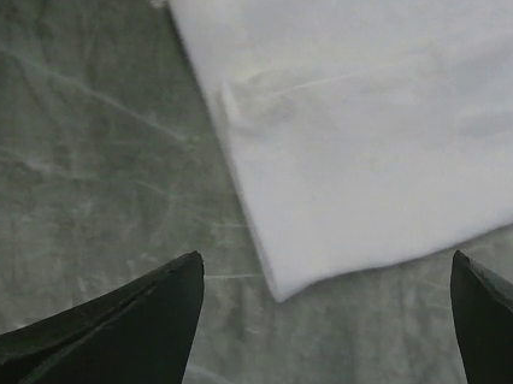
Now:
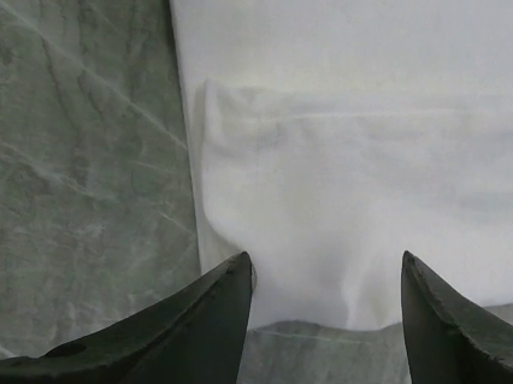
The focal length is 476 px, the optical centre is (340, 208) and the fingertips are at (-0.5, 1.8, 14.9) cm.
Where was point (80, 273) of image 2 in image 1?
[81, 248]
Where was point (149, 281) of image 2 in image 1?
[142, 245]
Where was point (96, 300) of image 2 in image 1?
[101, 270]
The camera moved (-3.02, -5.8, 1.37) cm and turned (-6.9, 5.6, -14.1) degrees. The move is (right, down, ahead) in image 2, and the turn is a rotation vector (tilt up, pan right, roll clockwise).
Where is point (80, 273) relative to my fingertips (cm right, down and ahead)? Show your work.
In image 1: (81, 248)
Lens distortion: small
Corrected for the turn = (81, 248) rotated by (6.9, -5.6, 14.1) degrees = (21, 117)
Disparity in y = 117 - 273 = -156 px
Pixels from centre = 117 - 208 = -91 px
Depth = (focal length × move down - pixels from centre × move ahead) / disparity = (476 × (-5.8) - (-91) × 1.37) / (-156) = (-2760.8 - (-124.67)) / (-156) = -2636.13 / (-156) = 16.9 cm
Right of the camera ≈ -9.4 cm
Down from the camera ≈ 2.4 cm
From the fingertips = (right, down, depth) - fingertips = (-9.4, 2.4, 16.9) - (-0.5, 1.8, 14.9) = (-8.9, 0.6, 2.0) cm
Is that point where the fingertips would close? no
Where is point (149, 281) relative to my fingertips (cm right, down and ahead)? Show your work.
In image 1: (142, 245)
Lens distortion: small
Corrected for the turn = (142, 245) rotated by (6.9, -5.6, 14.1) degrees = (88, 131)
Disparity in y = 131 - 281 = -150 px
Pixels from centre = 131 - 208 = -77 px
Depth = (focal length × move down - pixels from centre × move ahead) / disparity = (476 × (-5.8) - (-77) × 1.37) / (-150) = (-2760.8 - (-105.49)) / (-150) = -2655.31 / (-150) = 17.7 cm
Right of the camera = (x - centre x) × depth / focal length = (149 - 340) × 17.7 / 476 = -7.1 cm
Down from the camera = (y - centre y) × depth / focal length = (281 - 208) × 17.7 / 476 = 2.7 cm
From the fingertips = (right, down, depth) - fingertips = (-7.1, 2.7, 17.7) - (-0.5, 1.8, 14.9) = (-6.6, 0.9, 2.8) cm
Is that point where the fingertips would close? no
